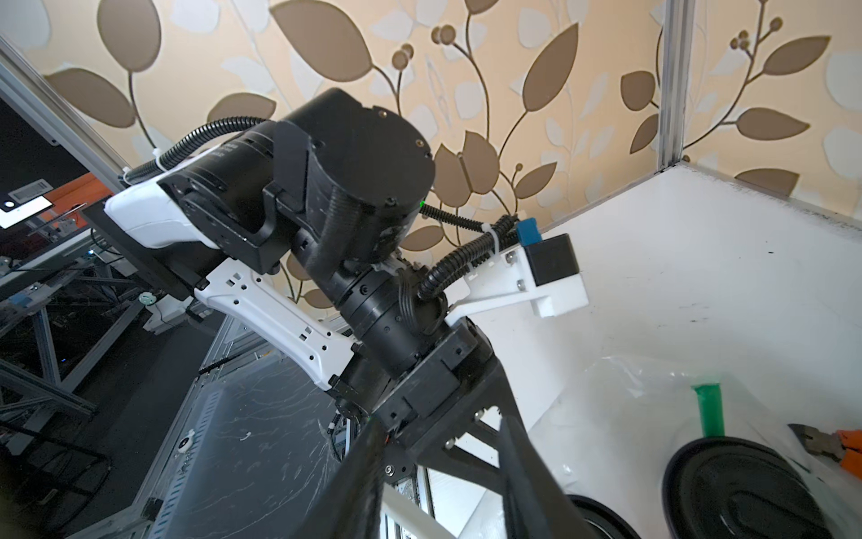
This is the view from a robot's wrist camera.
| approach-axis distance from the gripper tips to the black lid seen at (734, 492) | 4 centimeters |
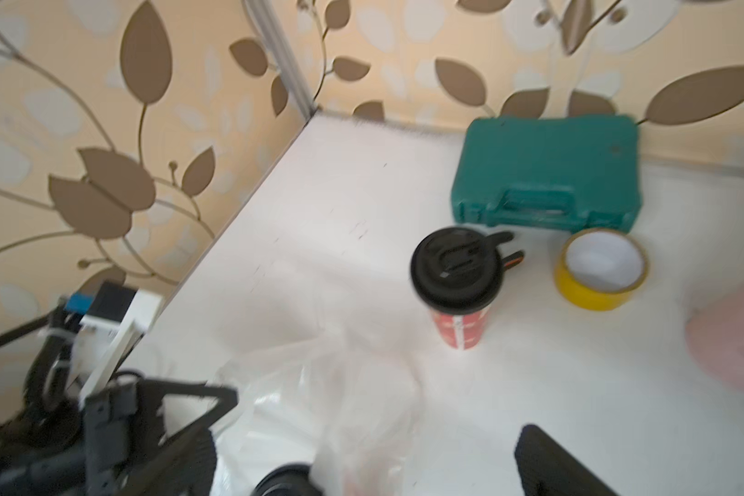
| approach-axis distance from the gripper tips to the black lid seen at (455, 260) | 20 centimeters |
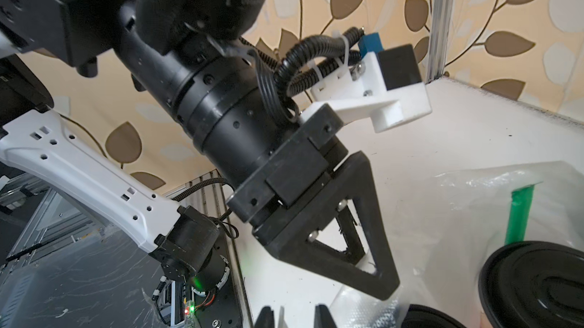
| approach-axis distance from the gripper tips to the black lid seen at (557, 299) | 4 centimeters |
